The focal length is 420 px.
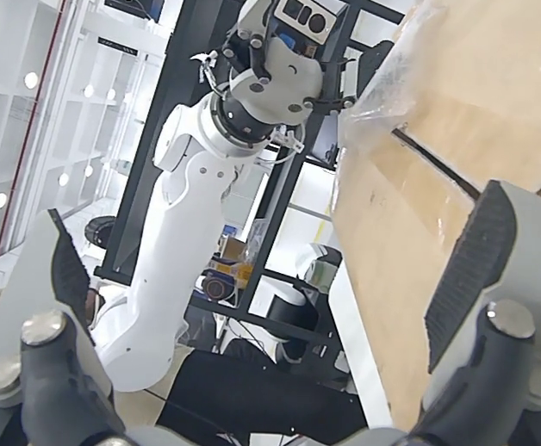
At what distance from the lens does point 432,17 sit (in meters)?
0.301

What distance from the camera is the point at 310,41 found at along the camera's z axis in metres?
0.388

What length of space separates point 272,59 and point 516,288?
0.944 ft

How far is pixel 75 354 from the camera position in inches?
3.07

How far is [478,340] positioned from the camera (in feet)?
0.238

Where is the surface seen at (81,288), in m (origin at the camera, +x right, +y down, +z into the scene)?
(-0.043, 0.015, 0.100)

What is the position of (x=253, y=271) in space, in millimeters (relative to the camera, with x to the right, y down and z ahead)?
(-37, 107, 951)

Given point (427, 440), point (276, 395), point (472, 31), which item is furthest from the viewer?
point (276, 395)

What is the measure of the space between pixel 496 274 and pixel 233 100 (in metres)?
0.322

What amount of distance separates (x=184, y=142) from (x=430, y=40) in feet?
0.826

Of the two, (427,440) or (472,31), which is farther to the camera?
(472,31)

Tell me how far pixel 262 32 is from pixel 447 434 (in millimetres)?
288

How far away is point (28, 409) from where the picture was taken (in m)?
0.070

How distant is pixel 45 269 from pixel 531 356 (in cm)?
9.6

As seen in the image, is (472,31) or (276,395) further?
(276,395)

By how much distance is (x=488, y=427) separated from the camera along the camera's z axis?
0.064m

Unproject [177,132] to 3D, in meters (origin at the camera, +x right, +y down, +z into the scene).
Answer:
(-0.096, -0.091, 0.424)

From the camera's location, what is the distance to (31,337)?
79 mm

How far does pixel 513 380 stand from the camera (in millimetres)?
68

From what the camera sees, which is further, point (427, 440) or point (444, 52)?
point (444, 52)

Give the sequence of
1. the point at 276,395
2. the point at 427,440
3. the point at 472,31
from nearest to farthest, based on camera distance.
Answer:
the point at 427,440 < the point at 472,31 < the point at 276,395

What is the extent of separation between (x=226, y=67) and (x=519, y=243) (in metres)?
0.329

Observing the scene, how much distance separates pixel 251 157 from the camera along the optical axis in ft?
1.381
